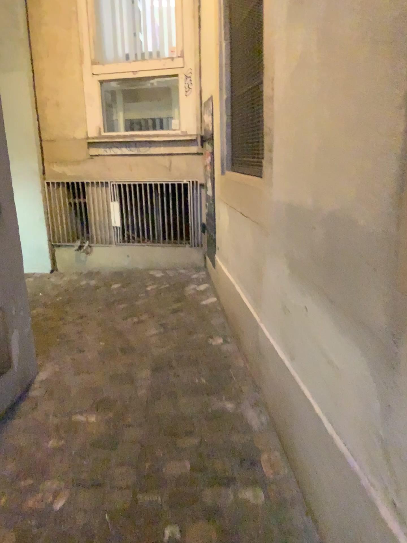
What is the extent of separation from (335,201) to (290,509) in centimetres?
102

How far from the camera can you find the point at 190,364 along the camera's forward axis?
238 cm

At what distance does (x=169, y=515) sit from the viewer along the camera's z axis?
147 cm

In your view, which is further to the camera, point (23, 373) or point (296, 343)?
point (23, 373)

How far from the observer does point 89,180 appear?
424 centimetres

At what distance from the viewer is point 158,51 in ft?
13.7

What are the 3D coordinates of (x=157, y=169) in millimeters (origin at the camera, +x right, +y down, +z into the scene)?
(-409, -857, 4020)

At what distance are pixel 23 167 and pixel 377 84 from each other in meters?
4.11

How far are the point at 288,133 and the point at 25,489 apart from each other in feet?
5.01

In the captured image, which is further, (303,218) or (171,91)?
(171,91)

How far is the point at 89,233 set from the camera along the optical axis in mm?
4402

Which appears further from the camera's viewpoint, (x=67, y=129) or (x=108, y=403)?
(x=67, y=129)

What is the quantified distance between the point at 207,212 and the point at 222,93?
1013mm

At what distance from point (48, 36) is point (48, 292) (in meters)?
2.28

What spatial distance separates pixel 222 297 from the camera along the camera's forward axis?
112 inches

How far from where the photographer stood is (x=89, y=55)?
4023mm

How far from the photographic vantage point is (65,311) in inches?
128

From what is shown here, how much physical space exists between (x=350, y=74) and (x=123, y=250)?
3.54 m

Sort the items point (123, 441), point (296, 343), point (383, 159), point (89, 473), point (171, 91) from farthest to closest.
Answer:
point (171, 91)
point (123, 441)
point (89, 473)
point (296, 343)
point (383, 159)

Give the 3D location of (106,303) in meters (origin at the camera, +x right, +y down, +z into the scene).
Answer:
(-0.73, 0.28, 3.39)

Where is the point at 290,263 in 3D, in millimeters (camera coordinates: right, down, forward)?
(302, -9, 1547)

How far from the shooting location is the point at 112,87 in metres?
4.23

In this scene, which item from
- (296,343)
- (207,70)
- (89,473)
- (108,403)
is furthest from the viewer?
(207,70)
